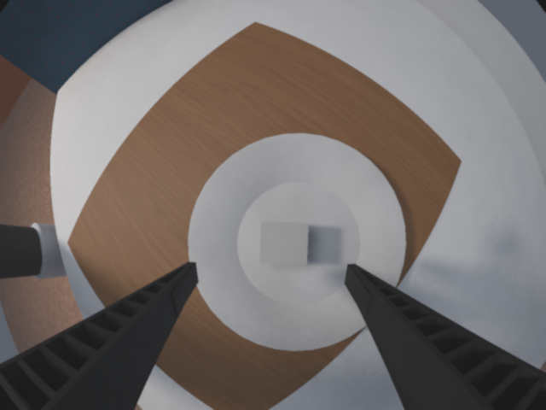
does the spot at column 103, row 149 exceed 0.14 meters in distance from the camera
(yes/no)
Yes.
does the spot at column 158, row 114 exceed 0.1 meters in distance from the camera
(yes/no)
Yes.
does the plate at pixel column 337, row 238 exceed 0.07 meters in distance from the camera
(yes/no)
Yes.
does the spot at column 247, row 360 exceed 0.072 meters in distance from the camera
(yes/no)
Yes.
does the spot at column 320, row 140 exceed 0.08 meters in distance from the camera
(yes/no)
Yes.
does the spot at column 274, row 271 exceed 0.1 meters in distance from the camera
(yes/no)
Yes.
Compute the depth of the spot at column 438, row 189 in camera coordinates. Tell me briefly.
Its depth is about 0.163 meters.
